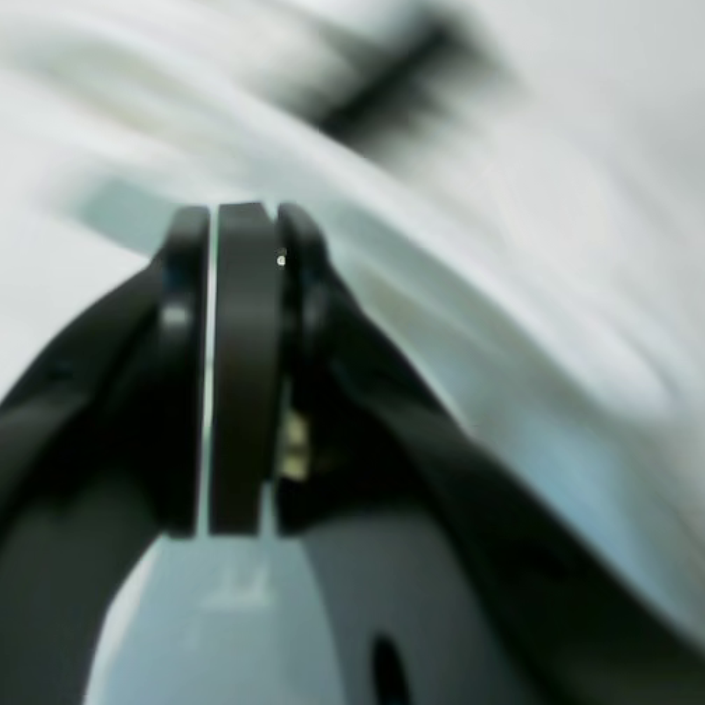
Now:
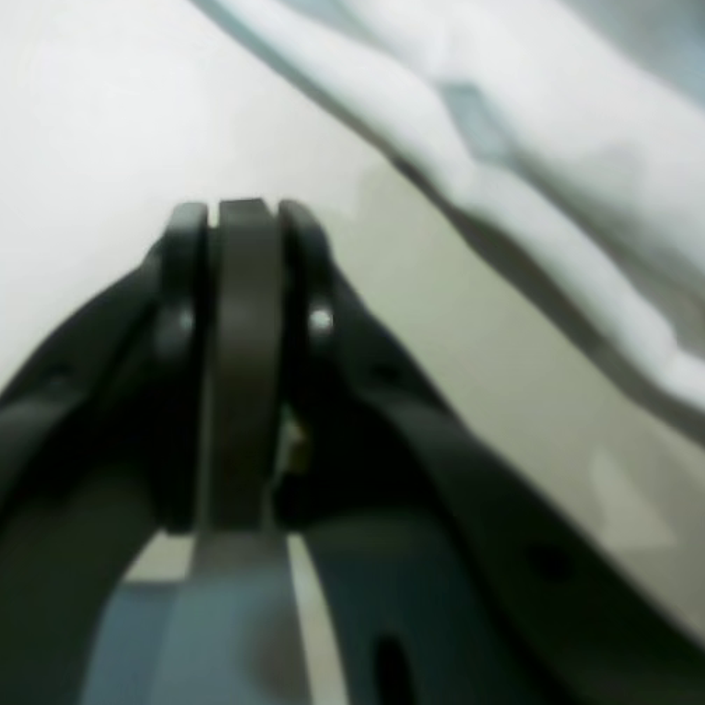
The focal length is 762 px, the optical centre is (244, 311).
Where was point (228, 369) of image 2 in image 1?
moved
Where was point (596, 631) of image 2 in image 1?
on the gripper
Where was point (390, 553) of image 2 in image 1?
on the gripper
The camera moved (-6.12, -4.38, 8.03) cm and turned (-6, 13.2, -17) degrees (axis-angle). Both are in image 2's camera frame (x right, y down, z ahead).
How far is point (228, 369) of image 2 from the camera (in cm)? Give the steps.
Match in image 1: it moved, so can't triangulate
Estimated depth ≈ 9.5 cm
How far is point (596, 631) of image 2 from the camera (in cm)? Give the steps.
Match in image 1: it moves with the camera, so can't triangulate
Estimated depth ≈ 5.7 cm
